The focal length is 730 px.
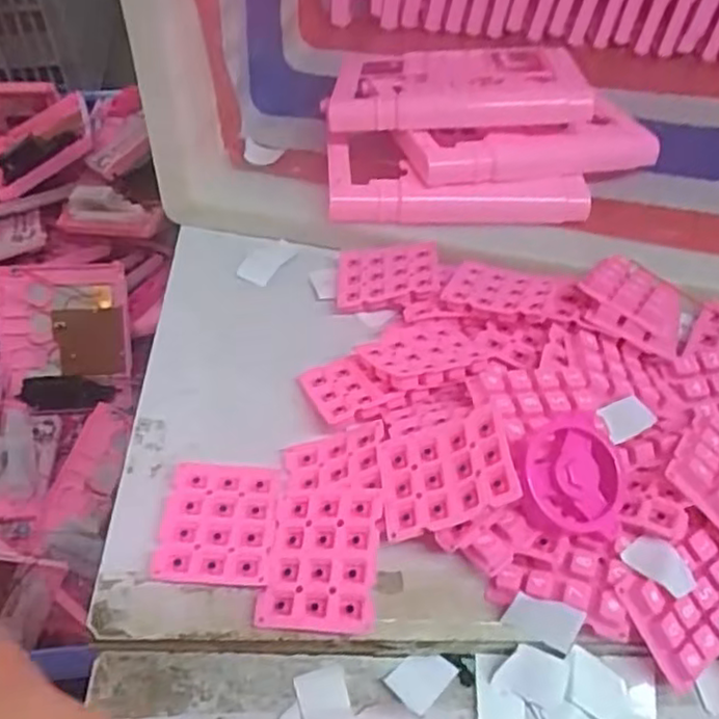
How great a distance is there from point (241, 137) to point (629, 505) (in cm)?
34.4

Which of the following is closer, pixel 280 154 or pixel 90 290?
pixel 280 154

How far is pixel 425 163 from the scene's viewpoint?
0.436 metres

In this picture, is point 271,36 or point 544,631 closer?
point 544,631

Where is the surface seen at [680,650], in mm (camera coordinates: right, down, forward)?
(130, 118, 295)

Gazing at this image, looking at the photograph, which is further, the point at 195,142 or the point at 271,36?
the point at 271,36

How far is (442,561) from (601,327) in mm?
153

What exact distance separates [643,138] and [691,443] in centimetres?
23.4

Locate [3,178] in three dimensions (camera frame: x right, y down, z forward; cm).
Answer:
(-42.0, -21.4, 86.0)

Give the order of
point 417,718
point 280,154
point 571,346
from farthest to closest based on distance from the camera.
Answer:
point 280,154
point 571,346
point 417,718

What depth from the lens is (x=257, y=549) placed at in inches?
12.63

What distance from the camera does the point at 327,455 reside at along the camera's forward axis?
0.352 m

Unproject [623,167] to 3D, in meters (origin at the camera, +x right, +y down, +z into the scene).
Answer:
(0.173, -0.125, 0.476)

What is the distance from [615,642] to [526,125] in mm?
302

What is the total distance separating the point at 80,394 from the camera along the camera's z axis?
2.674 ft

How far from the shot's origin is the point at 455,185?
0.444 m

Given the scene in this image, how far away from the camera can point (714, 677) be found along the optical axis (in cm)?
31.4

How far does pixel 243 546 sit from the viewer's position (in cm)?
32.2

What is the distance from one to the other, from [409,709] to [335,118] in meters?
0.342

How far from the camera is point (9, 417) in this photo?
0.754m

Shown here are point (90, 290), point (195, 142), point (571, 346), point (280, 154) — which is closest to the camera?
point (571, 346)

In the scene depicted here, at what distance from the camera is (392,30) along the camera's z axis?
0.638 metres

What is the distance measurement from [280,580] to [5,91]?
899 millimetres
